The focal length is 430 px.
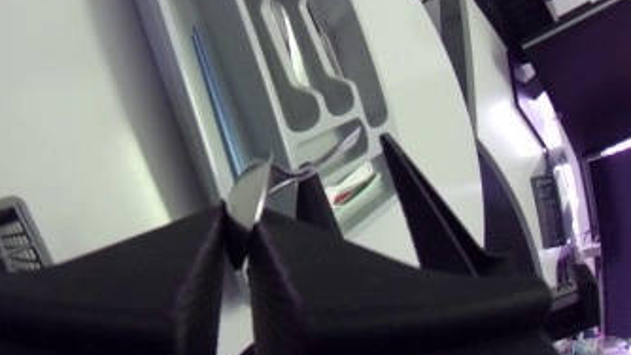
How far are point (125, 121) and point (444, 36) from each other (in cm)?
103.7

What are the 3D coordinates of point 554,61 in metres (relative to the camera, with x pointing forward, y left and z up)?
(1.030, -0.678, 0.282)

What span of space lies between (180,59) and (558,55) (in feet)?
3.513

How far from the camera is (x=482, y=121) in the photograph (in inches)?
36.03

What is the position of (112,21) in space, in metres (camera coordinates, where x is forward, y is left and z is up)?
(0.318, 0.172, 0.131)

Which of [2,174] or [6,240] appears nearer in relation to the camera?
[6,240]

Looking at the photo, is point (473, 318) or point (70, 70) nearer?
point (473, 318)

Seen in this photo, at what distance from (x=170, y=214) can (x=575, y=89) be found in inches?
48.34

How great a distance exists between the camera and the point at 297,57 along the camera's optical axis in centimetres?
47.6

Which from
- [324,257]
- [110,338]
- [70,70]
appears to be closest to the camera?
[110,338]

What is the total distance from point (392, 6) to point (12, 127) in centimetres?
63.4

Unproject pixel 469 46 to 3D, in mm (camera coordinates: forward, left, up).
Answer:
(994, -397, 310)

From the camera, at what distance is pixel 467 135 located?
0.828 metres

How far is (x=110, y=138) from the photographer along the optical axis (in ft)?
1.001

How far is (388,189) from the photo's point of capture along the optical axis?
0.545 metres

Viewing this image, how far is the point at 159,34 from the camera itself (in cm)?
30.7

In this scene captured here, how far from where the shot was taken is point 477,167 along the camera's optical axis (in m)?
0.834

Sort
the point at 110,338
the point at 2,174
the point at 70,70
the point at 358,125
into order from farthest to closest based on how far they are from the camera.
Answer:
the point at 358,125
the point at 70,70
the point at 2,174
the point at 110,338

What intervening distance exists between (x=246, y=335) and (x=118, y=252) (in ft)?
1.102

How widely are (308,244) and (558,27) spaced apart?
112.9 centimetres

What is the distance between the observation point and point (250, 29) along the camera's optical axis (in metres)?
0.361

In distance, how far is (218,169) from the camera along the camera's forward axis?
32.1 cm

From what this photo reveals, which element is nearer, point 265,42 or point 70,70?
point 70,70
